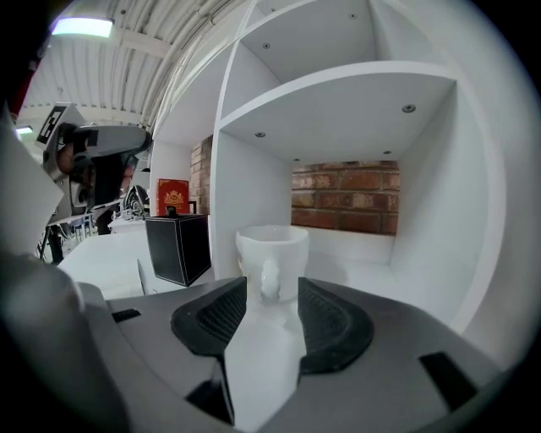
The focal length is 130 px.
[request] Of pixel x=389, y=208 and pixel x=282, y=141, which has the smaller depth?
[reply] pixel x=282, y=141
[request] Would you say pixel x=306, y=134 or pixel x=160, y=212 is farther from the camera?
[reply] pixel x=160, y=212
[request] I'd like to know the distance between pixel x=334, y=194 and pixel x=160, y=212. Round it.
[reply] 32 inches
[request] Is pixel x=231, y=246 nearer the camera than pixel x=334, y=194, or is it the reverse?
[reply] pixel x=231, y=246
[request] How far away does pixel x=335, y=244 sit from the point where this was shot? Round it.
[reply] 12 inches
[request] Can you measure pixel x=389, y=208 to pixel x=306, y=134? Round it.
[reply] 12 inches
